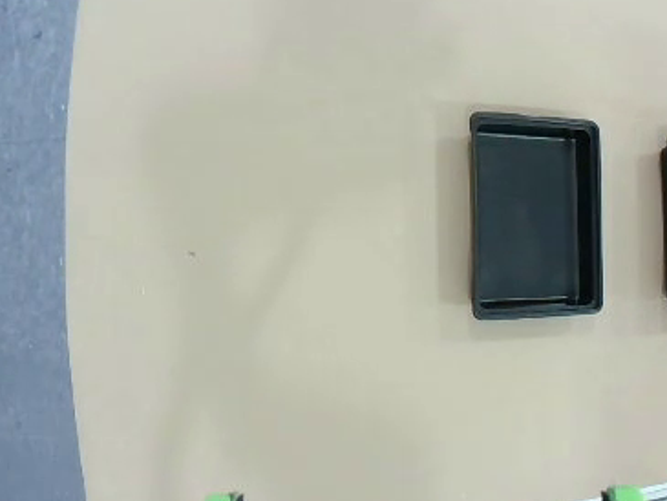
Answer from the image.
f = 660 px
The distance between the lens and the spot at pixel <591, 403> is 634 mm.
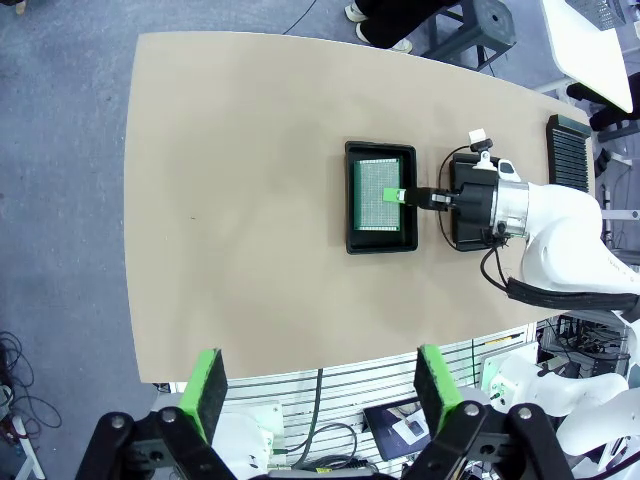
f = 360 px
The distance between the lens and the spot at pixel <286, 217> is 590 mm.
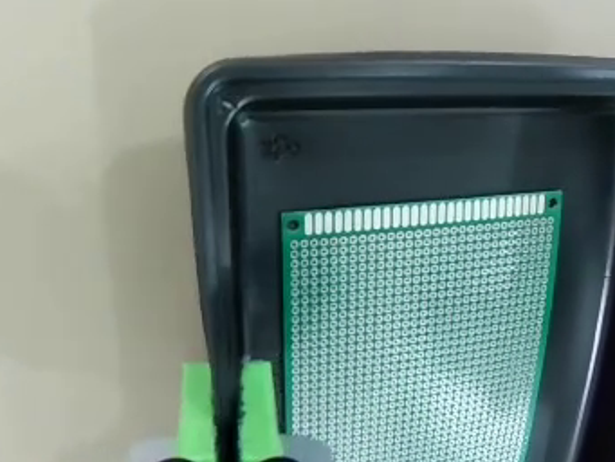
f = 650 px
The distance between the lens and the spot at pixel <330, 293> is 155 mm.
